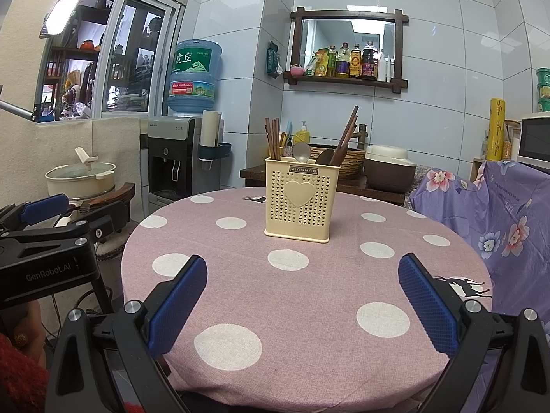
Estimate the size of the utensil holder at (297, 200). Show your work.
Physical span ≈ 15.6 cm
Opposite edges: (292, 239), (302, 163)
Span in the image = √((302 - 292)² + (239 - 163)²) = 77 px
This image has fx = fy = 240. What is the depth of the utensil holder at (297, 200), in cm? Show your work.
Distance from the camera = focal length · physical span / span in the image = 240 · 15.6 / 77 = 48.6 cm
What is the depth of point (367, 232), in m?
0.549
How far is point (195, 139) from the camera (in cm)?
103.6
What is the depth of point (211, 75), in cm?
107.0
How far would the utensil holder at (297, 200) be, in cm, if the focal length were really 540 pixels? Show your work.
Distance from the camera = focal length · physical span / span in the image = 540 · 15.6 / 77 = 109.4 cm
